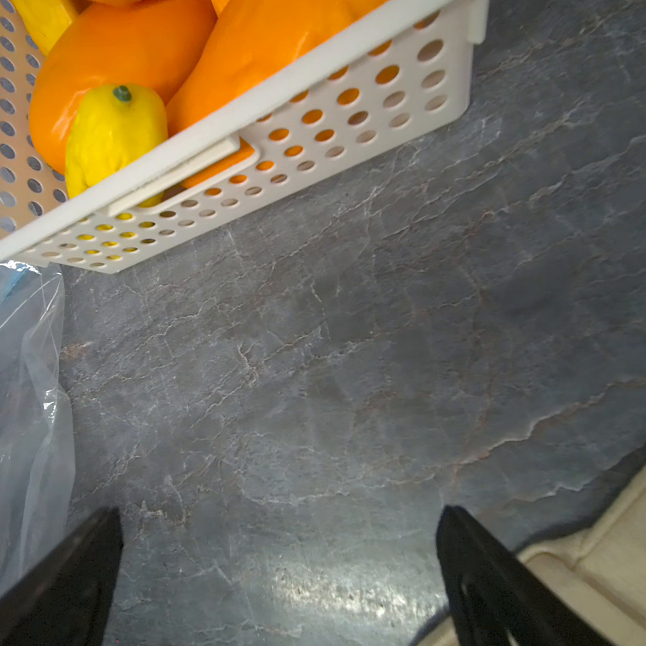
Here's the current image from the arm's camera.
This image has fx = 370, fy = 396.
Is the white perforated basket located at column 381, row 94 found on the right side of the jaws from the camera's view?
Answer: yes
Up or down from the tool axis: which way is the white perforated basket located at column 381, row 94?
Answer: up
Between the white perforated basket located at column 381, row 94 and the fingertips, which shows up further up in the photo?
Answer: the white perforated basket located at column 381, row 94
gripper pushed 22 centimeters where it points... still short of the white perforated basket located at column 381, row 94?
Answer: no
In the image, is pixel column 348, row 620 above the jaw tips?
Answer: no
